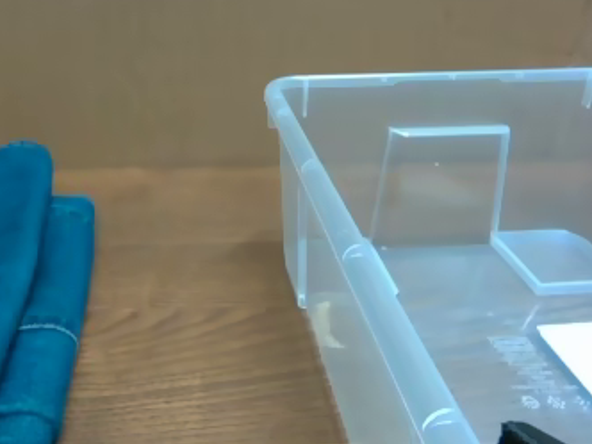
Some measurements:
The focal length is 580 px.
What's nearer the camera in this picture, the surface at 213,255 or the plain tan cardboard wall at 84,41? It looks like the surface at 213,255 is nearer.
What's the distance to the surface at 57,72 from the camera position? Estimated at 540 mm.
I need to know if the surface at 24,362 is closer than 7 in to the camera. No.
